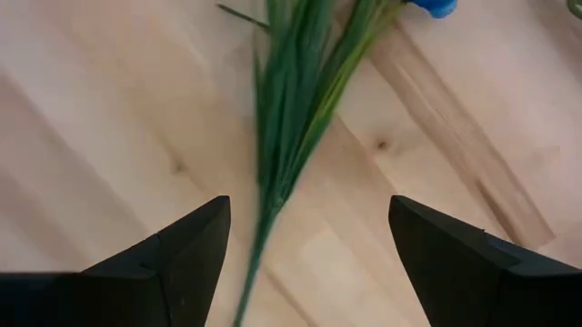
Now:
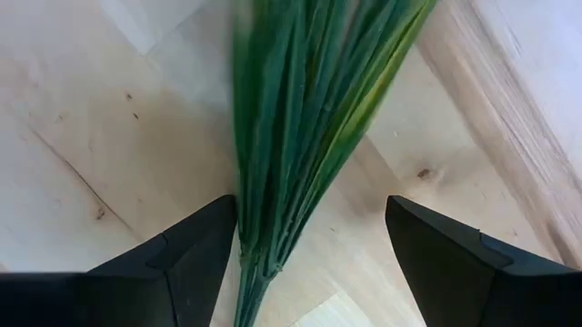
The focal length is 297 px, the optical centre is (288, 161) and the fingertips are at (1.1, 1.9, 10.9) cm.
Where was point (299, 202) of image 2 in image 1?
[292, 161]
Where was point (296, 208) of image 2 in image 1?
[291, 165]
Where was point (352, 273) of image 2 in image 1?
[337, 215]
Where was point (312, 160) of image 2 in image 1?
[300, 134]
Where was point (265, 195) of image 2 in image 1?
[273, 157]
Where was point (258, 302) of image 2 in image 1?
[271, 225]
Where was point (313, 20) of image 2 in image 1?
[302, 57]
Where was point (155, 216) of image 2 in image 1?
[210, 172]
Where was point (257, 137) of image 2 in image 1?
[272, 120]
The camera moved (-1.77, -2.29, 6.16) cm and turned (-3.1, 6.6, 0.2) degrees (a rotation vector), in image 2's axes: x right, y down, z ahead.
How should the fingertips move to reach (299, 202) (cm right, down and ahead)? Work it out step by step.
Match in image 1: (292, 161)
Lens distortion: small
Corrected for the turn = (292, 161) rotated by (3.1, -6.6, -0.2) degrees = (258, 145)
Parallax in y = 145 − 202 = -57 px
Pixels from centre = 145 − 161 = -16 px
Depth = (focal length × move down − pixels from centre × move ahead) ÷ parallax = (297 × (-2.29) − (-16) × 6.16) ÷ (-57) = (-680.13 − (-98.56)) ÷ (-57) = -581.57 ÷ (-57) = 10.2 cm
Right of the camera = (x − centre x) × depth ÷ focal length = (299 − 288) × 10.2 ÷ 297 = 0.4 cm
Down from the camera = (y − centre y) × depth ÷ focal length = (202 − 161) × 10.2 ÷ 297 = 1.4 cm
From the fingertips = (right, down, depth) − fingertips = (0.4, 1.4, 10.2) − (1.1, 1.9, 10.9) = (-0.7, -0.5, -0.7) cm
Would the fingertips close on that exact spot? yes
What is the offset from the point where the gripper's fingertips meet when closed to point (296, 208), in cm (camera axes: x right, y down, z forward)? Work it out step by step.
Match in image 1: (291, 165)
Lens distortion: small
Corrected for the turn = (291, 165) rotated by (3.1, -6.6, -0.2) degrees = (257, 149)
Parallax in y = 149 − 208 = -59 px
Pixels from centre = 149 − 161 = -12 px
Depth = (focal length × move down − pixels from centre × move ahead) ÷ parallax = (297 × (-2.29) − (-12) × 6.16) ÷ (-59) = (-680.13 − (-73.92)) ÷ (-59) = -606.21 ÷ (-59) = 10.3 cm
Right of the camera = (x − centre x) × depth ÷ focal length = (296 − 288) × 10.3 ÷ 297 = 0.3 cm
Down from the camera = (y − centre y) × depth ÷ focal length = (208 − 161) × 10.3 ÷ 297 = 1.6 cm
From the fingertips = (right, down, depth) − fingertips = (0.3, 1.6, 10.3) − (1.1, 1.9, 10.9) = (-0.8, -0.3, -0.6) cm
Would the fingertips close on that exact spot? yes
